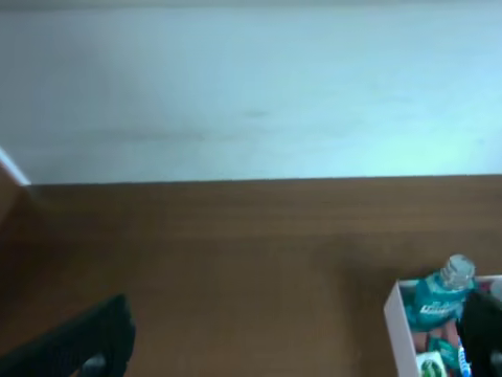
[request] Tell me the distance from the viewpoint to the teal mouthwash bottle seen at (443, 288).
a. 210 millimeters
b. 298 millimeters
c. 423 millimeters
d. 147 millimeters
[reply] c.
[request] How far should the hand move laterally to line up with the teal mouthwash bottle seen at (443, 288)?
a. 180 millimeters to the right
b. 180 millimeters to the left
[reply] a.
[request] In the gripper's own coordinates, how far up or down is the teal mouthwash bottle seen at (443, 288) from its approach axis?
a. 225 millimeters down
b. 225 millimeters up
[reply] a.
